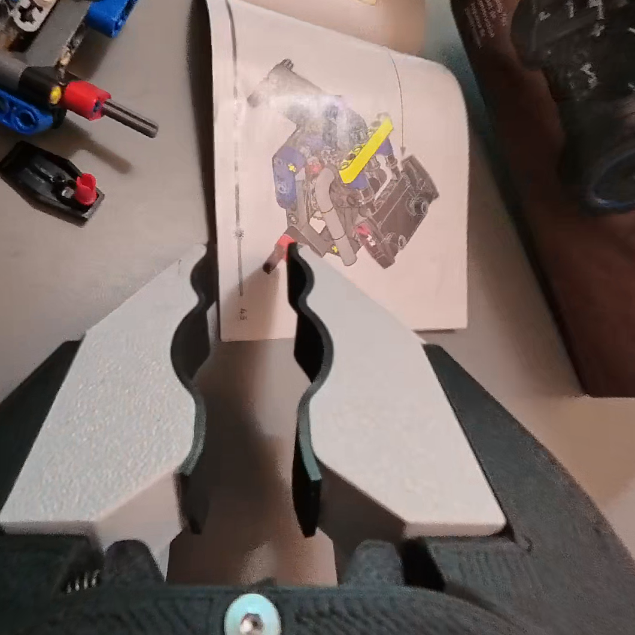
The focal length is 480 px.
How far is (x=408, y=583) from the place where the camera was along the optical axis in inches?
2.71

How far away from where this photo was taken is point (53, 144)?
13.1 centimetres

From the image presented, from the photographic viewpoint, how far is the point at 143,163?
0.476 feet

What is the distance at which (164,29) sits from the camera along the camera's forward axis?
15.8 cm

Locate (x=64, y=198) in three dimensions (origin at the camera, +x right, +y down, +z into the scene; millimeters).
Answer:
(-73, -34, 127)

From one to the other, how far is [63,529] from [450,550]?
0.05 meters

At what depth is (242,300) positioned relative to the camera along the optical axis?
15.4cm

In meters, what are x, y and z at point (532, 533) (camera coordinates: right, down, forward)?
(0.027, 0.027, 0.069)

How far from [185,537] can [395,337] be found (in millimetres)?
83

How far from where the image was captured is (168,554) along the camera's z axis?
0.423ft

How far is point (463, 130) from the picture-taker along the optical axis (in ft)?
0.66

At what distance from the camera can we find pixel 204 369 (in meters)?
0.14

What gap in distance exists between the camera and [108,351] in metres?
0.09

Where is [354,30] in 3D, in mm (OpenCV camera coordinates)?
(14, -122, 201)

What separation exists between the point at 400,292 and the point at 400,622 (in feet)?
0.47
